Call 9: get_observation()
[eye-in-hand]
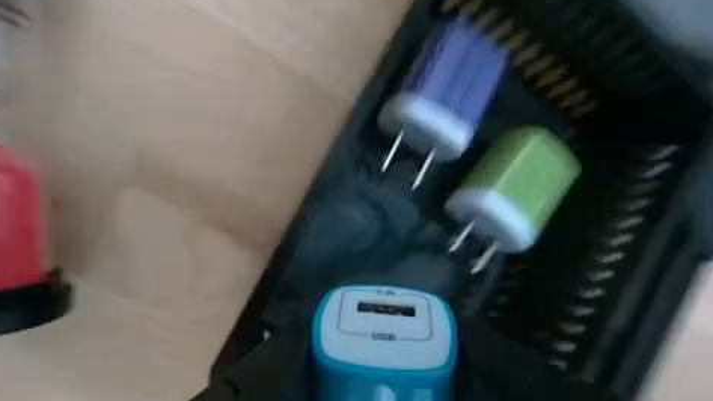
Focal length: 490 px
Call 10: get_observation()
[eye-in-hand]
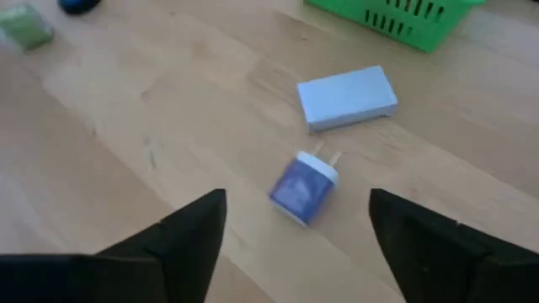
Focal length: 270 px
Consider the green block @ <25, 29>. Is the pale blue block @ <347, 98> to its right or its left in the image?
right
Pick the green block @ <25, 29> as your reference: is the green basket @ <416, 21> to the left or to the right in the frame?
right
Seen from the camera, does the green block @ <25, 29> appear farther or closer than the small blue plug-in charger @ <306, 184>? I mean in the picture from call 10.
farther
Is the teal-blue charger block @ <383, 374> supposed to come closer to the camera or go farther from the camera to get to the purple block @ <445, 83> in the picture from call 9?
farther
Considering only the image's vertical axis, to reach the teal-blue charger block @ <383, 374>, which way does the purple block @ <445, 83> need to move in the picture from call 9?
down
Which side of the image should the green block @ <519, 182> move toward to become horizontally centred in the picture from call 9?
left
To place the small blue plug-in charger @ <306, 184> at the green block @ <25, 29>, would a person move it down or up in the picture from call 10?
up
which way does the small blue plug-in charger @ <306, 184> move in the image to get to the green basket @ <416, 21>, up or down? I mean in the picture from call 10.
up
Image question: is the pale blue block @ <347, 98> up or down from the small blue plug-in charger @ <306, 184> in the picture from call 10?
up
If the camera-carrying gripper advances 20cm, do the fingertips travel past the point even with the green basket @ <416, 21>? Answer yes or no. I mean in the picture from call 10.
yes
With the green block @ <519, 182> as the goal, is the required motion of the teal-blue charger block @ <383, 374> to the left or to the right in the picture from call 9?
right
